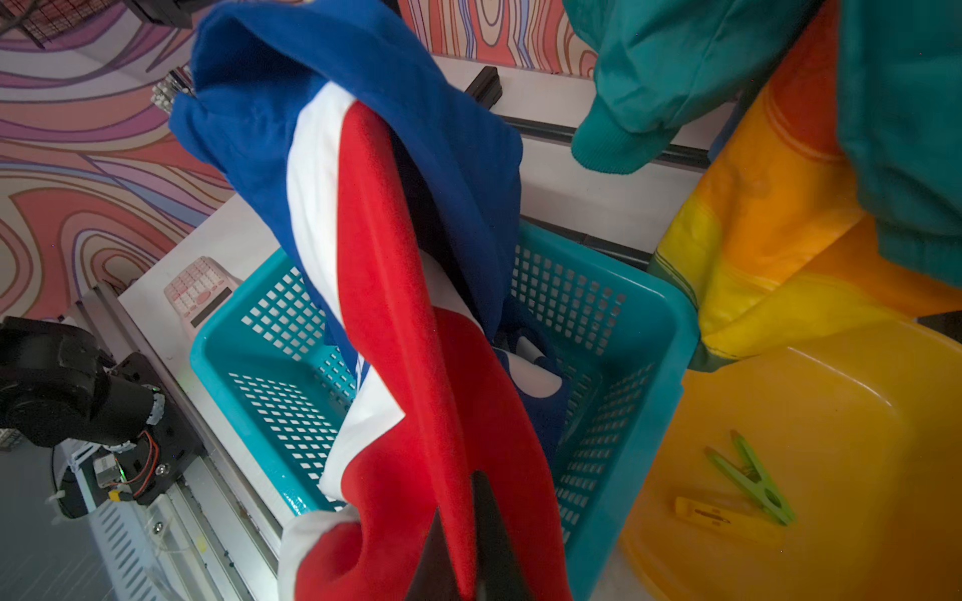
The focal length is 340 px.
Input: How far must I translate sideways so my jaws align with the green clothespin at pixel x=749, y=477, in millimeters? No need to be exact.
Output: Right: 219 millimetres
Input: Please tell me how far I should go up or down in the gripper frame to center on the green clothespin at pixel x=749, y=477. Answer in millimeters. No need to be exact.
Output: Down: 143 millimetres
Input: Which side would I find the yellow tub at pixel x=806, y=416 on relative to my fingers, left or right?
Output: Right
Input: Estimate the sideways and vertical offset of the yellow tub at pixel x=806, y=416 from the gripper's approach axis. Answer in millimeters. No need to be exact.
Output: Right: 276 millimetres and down: 112 millimetres
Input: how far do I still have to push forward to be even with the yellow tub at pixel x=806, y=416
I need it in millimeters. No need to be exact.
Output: Approximately 144 millimetres
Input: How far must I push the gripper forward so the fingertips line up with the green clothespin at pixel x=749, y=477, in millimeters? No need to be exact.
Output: Approximately 115 millimetres
